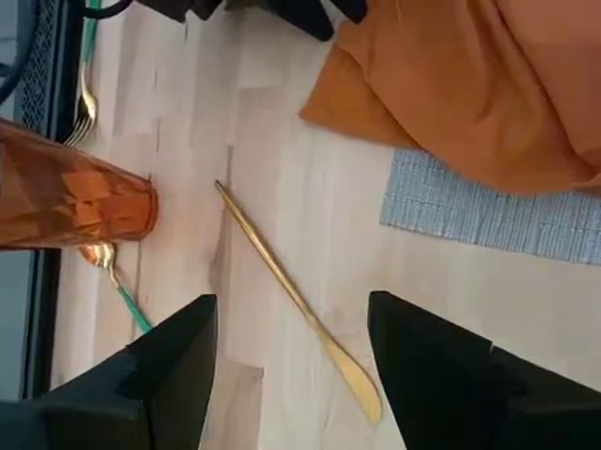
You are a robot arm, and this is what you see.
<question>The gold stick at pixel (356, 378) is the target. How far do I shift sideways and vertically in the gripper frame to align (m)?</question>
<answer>right: 0.060 meters / down: 0.140 meters</answer>
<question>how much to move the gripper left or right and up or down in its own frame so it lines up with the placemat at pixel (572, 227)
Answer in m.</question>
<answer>right: 0.180 meters / down: 0.024 meters</answer>
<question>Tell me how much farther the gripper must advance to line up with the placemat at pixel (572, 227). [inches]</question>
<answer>5.7 inches</answer>
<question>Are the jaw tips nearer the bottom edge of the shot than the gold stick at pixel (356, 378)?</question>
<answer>no</answer>
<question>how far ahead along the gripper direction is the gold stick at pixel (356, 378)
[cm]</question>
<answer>15.3 centimeters</answer>
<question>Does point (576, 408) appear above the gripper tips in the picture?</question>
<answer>no</answer>
